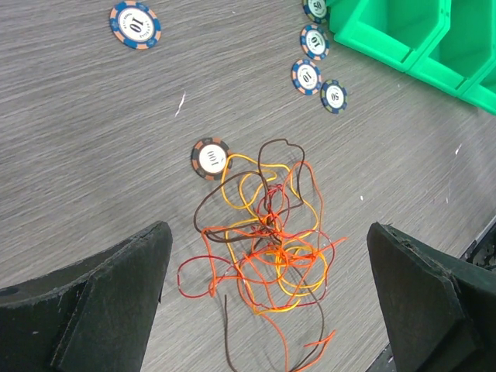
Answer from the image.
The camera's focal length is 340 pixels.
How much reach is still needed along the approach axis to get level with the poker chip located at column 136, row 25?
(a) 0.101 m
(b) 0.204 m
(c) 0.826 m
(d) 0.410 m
b
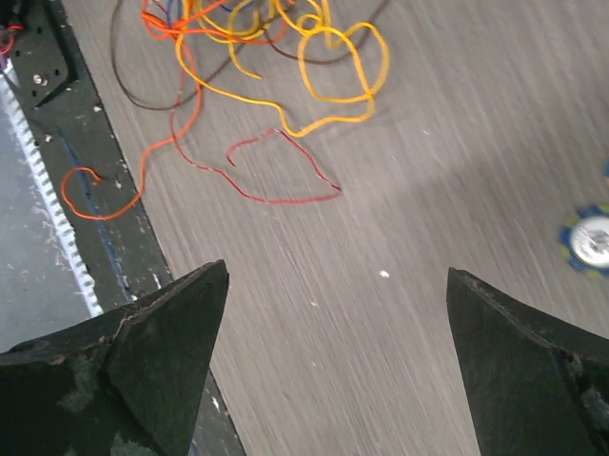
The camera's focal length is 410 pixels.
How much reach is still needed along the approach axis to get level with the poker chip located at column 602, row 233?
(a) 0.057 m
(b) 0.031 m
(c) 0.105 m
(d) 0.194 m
a
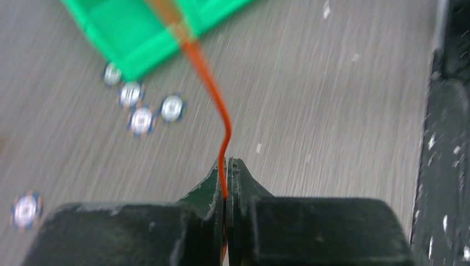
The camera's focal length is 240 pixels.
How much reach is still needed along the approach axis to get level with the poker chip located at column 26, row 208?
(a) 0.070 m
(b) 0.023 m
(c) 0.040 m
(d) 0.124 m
c
